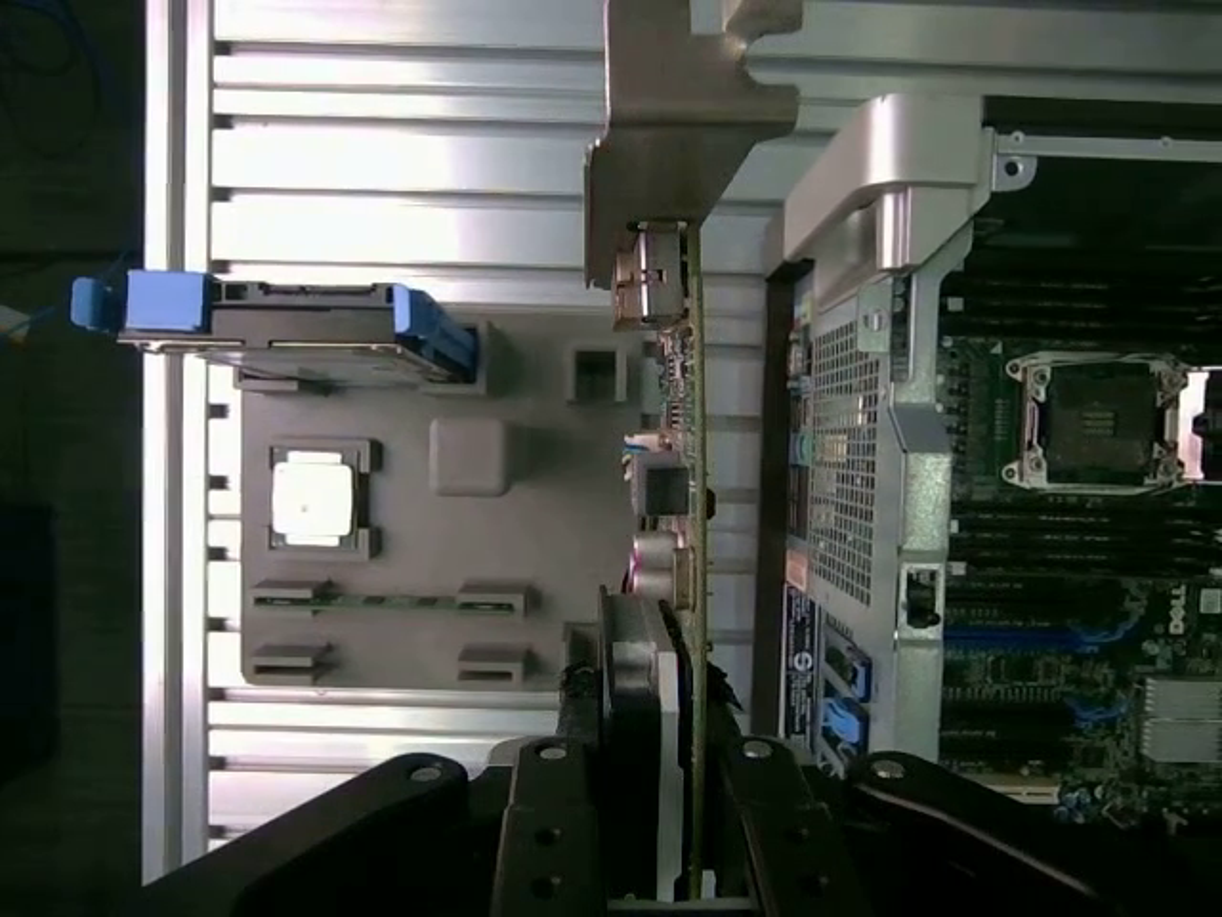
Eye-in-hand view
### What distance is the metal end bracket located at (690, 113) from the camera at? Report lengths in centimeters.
10.0 cm

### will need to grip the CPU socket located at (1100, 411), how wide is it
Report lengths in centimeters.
8.2 cm

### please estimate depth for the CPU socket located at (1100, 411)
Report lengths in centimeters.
39.7 cm

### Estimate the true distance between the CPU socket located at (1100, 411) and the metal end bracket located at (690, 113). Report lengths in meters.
0.389 m

